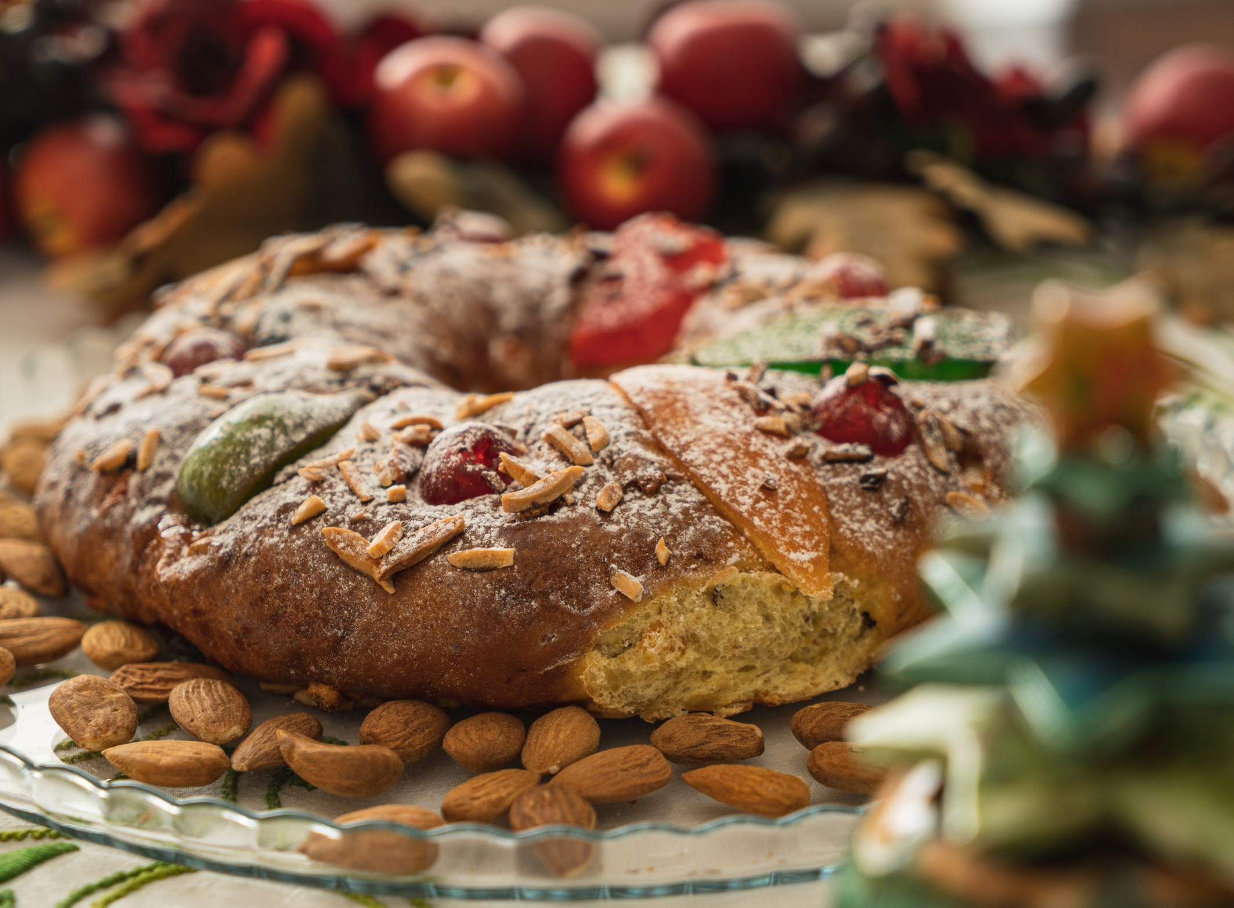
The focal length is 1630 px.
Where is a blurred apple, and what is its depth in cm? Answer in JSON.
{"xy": [636, 163], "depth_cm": 56.0}
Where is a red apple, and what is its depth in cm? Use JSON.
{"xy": [446, 100], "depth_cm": 55.7}
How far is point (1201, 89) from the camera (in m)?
0.576
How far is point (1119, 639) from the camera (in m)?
0.219
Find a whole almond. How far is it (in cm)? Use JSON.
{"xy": [378, 842], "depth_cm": 27.3}
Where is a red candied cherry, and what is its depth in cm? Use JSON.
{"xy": [864, 411], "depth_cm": 34.8}
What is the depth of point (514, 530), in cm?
32.5
